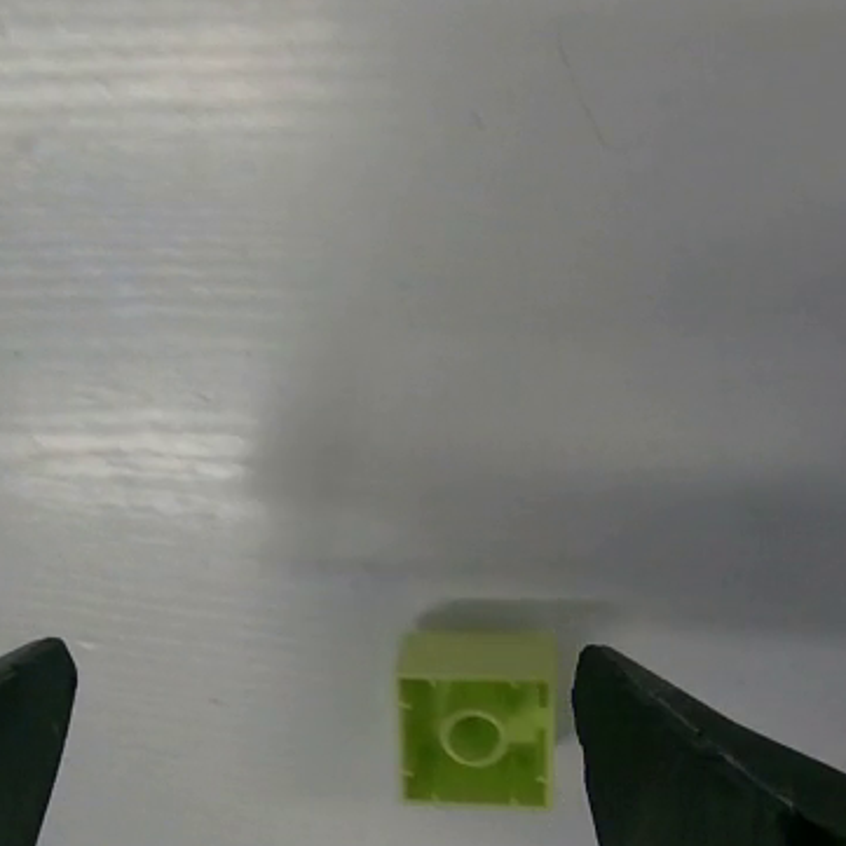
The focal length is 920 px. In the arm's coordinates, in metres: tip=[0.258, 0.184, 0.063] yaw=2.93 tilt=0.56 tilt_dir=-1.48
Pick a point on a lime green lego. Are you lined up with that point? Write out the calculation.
Lime green lego: pixel (476, 692)
Going straight down, the gripper lands at: (372, 561)
Gap right in the picture ≈ 0.023 m
Gap up in the picture ≈ -0.018 m
Picture right, in the arm's axes = (cos(yaw), sin(yaw)) = (cos(2.93), sin(2.93)) = (-0.978, 0.210)
Picture up, in the arm's axes = (-sin(yaw), cos(yaw)) = (-0.210, -0.978)
Move = gap right * picture right + gap up * picture up = 0.023 * (-0.978, 0.210) + (-0.018) * (-0.210, -0.978) = (-0.019, 0.022) m
Goal = tip + move = (0.258, 0.184) + (-0.019, 0.022) = (0.239, 0.206) m
Length of the move = sqrt((-0.019)^2 + 0.022^2) = 0.029 m
Lined up (within 0.02 m)? 0.029 >= 0.02, so no
